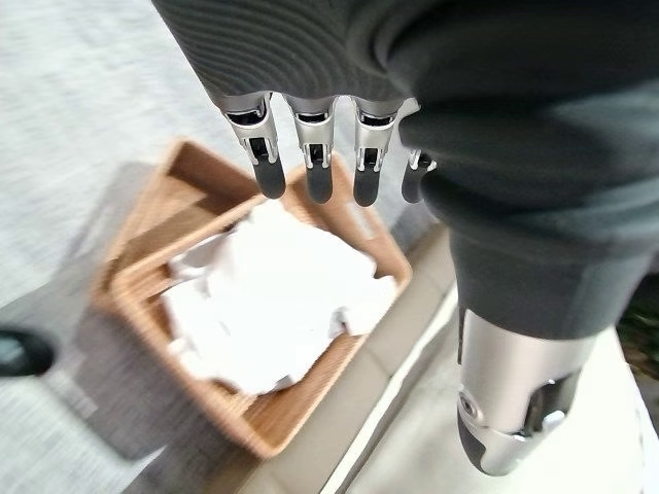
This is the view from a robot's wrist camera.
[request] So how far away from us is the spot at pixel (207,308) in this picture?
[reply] 40 cm
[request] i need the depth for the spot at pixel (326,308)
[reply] 48 cm
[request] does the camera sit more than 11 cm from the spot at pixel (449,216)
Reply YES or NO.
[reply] NO
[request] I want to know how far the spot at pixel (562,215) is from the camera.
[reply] 5 cm
